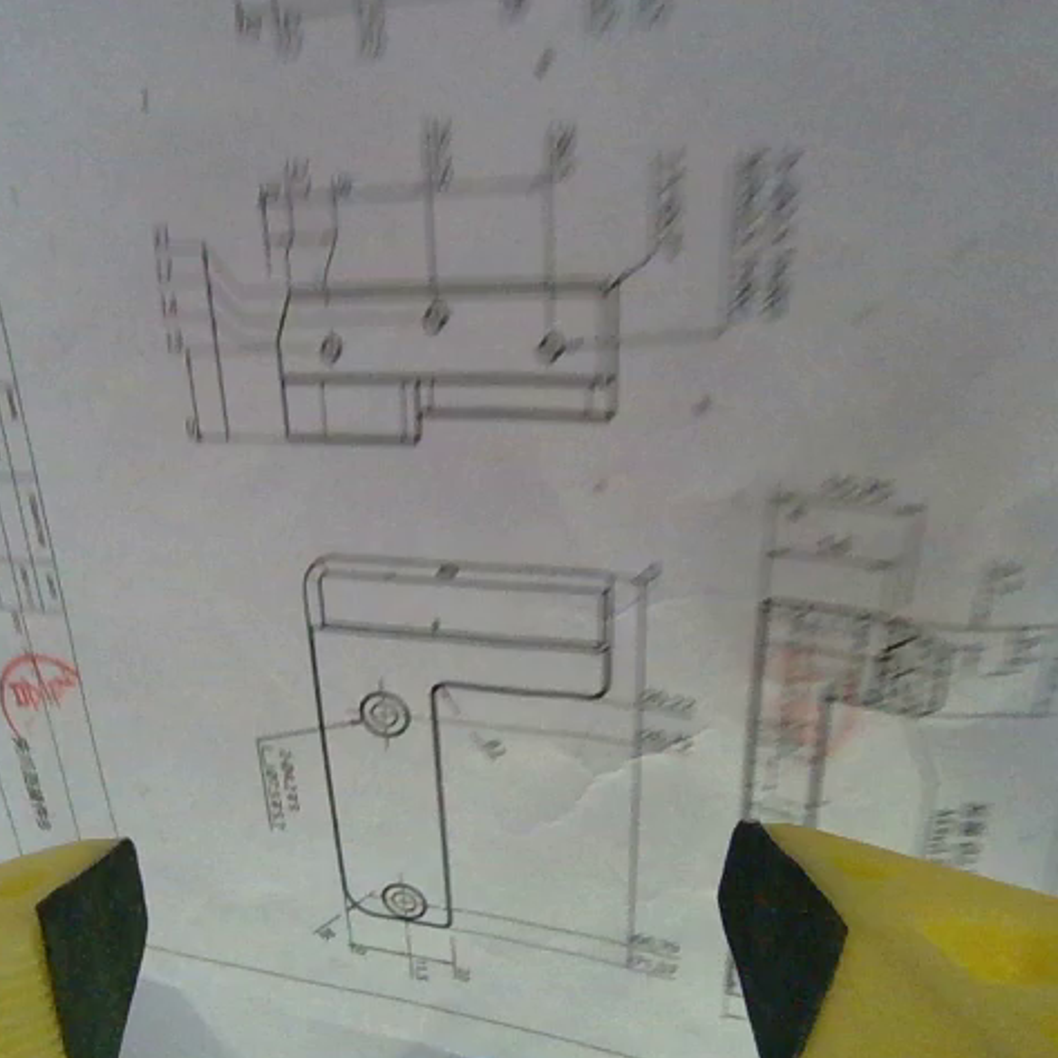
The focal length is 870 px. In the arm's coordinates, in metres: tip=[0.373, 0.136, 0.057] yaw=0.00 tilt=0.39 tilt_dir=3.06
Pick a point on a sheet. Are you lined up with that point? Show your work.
Sheet: pixel (555, 421)
Spot straight below the gripper: (541, 674)
Gap right in the picture ≈ 0.001 m
Gap up in the picture ≈ 0.039 m
Picture right, in the arm's axes = (cos(yaw), sin(yaw)) = (cos(0.00), sin(0.00)) = (1.000, 0.000)
Picture up, in the arm's axes = (-sin(yaw), cos(yaw)) = (0.000, 1.000)
Move = gap right · picture right + gap up · picture up = 0.001 · (1.000, 0.000) + 0.039 · (0.000, 1.000) = (0.001, 0.039) m
Goal = tip + move = (0.373, 0.136) + (0.001, 0.039) = (0.374, 0.175) m
Length of the move = √(0.001² + 0.039²) = 0.039 m
Lined up (within 0.02 m)? 0.039 ≥ 0.02, so no
